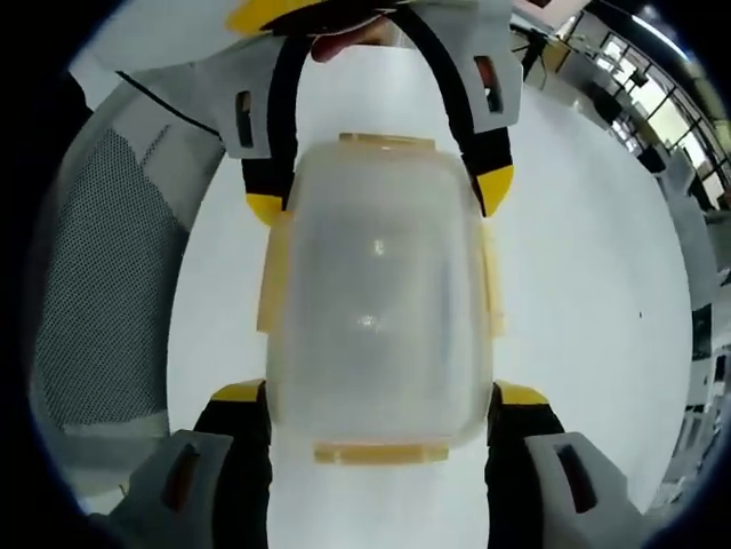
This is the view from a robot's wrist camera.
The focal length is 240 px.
Q: Which sits closer to the camera, point 536,137 or point 203,374, in this frame? Tell me briefly.
A: Going with point 203,374.
Q: Which is further off, point 388,231 or point 470,128? Tell me briefly.
A: Point 388,231 is further.
Q: need distance point 388,231 to point 536,137
Tell me briefly.
A: They're about 310 millimeters apart.
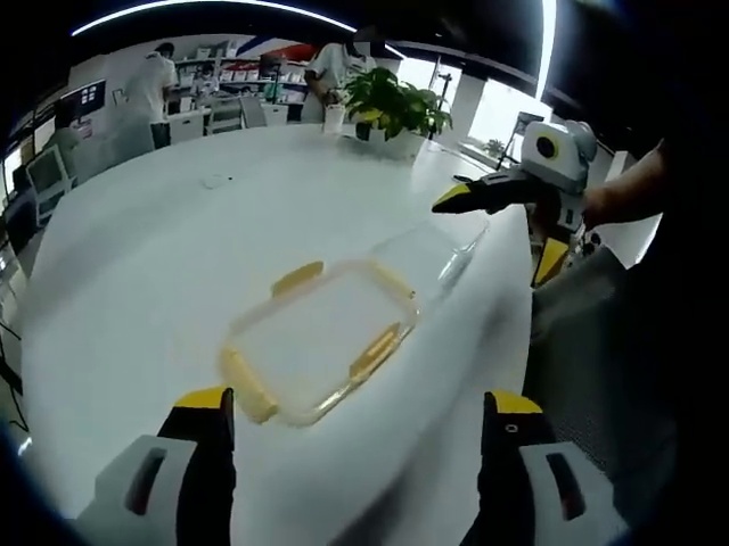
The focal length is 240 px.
Q: Which sits closer to the camera, point 216,191 or point 481,112, in this frame? Tell me briefly.
A: Going with point 216,191.
Q: Which is further off, point 191,158 or point 201,195? Tell me briefly.
A: Point 191,158 is further.
Q: need distance point 191,158 to point 216,191
Tell me briefly.
A: They're about 310 millimeters apart.
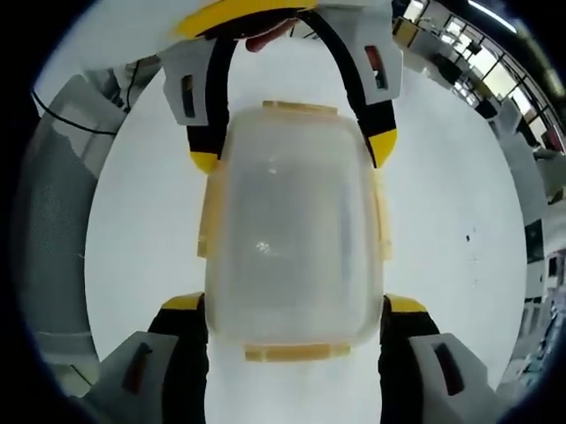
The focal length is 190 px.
Q: Which sits closer to the camera, point 208,166 or point 428,198, in this frame? Tell me briefly.
A: Going with point 208,166.
Q: Which is further off, point 409,190 or point 317,270? Tell me briefly.
A: Point 409,190 is further.
Q: need distance point 423,304 to point 208,166
Tell me briefly.
A: They're about 273 millimeters apart.
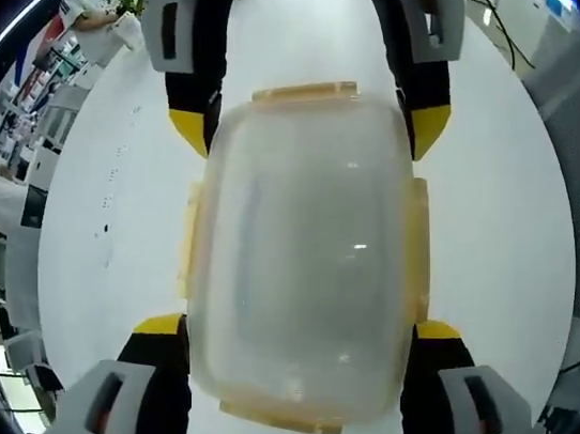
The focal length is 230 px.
Q: Which sits closer to the camera, point 486,157 or point 225,31, in this frame? Tell me briefly.
A: Going with point 225,31.
Q: need distance point 225,31 to point 441,186
Tell me briefly.
A: They're about 178 millimeters apart.
